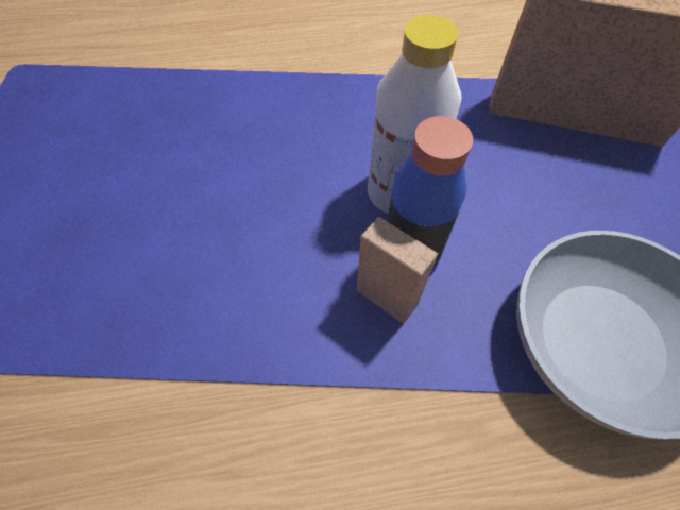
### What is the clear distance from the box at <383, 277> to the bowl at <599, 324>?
0.060 m

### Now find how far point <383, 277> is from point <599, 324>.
0.161 m

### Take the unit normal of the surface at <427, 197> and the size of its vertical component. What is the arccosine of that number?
71 deg

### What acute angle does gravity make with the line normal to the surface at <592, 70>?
90 deg

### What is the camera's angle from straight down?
29 deg

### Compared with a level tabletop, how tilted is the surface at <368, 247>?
89 deg

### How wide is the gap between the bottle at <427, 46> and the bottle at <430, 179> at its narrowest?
0.016 m

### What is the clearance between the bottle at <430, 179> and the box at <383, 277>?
0.008 m

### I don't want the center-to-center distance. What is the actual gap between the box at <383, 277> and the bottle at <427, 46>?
0.056 m

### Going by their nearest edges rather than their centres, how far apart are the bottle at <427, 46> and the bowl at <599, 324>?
0.090 m

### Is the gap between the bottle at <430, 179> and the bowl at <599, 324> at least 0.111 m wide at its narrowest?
no

